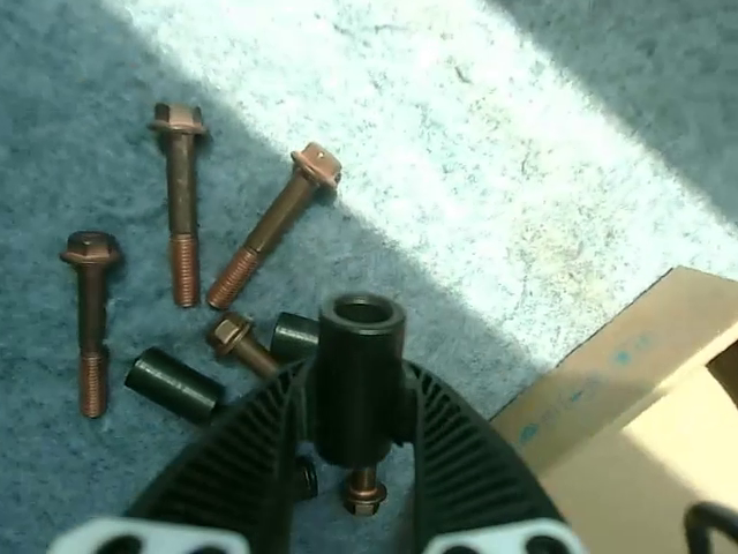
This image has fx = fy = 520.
From where the picture was taken, the point at (262, 306) is about 21.3cm away.
The point at (81, 518) sits deeper in the scene than the point at (163, 142), by 3.1cm.
The distance between the lens and the point at (625, 337) is 20.4cm.
A string stretched from the point at (81, 518) to the point at (625, 337) would measure 24.3cm.
The camera depth at the point at (262, 172) is 20.1cm.
The depth of the point at (87, 195) is 20.0cm.
